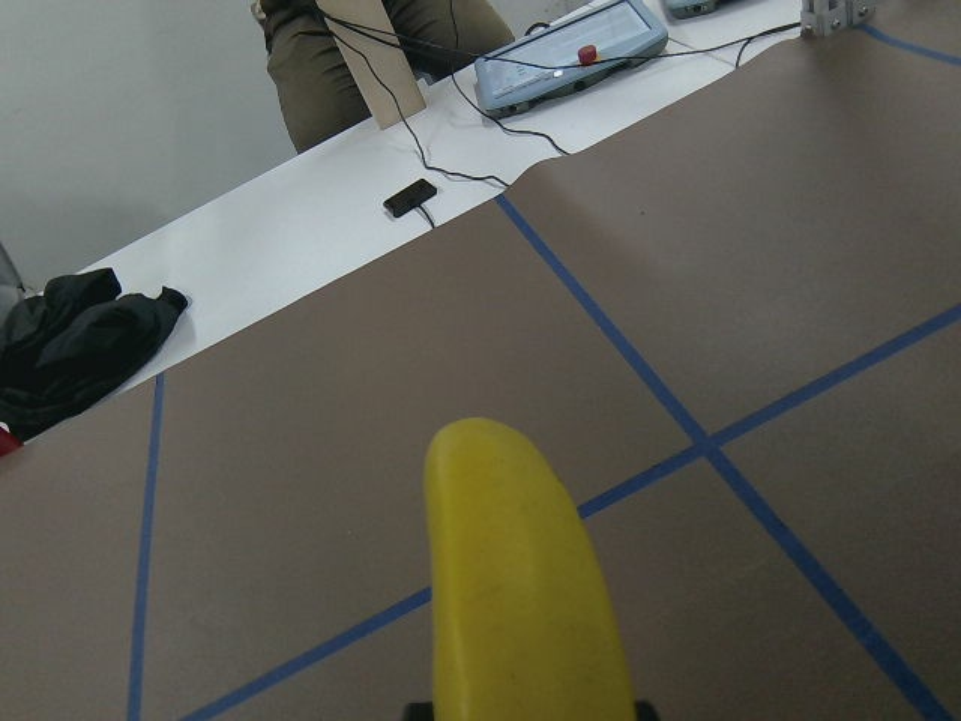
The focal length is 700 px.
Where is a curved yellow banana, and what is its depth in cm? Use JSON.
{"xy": [529, 649], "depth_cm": 12.8}
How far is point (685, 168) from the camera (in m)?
0.621
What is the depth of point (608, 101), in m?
1.008
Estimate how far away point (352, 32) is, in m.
1.161
